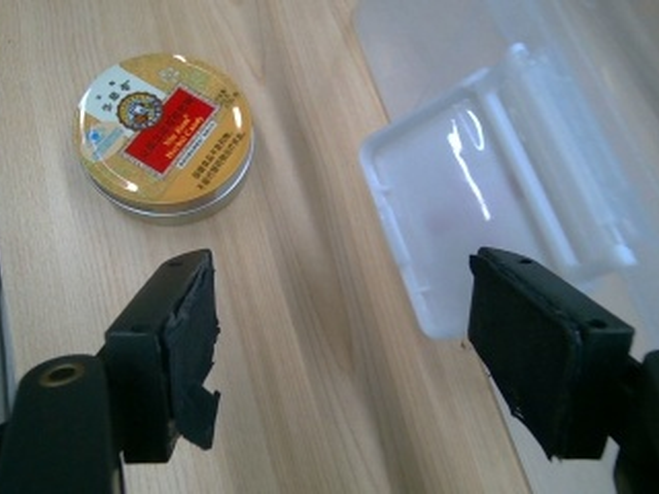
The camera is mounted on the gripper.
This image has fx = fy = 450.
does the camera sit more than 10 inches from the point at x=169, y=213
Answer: No
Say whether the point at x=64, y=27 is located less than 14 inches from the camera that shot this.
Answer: Yes
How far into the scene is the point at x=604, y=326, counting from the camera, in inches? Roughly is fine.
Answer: 3 inches, roughly.
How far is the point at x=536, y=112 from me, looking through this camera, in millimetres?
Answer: The camera is 116 millimetres from the point at x=536, y=112.
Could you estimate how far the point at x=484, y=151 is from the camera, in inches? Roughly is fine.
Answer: That's 5 inches.
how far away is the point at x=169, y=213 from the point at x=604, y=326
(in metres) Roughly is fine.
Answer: It's about 0.15 metres.
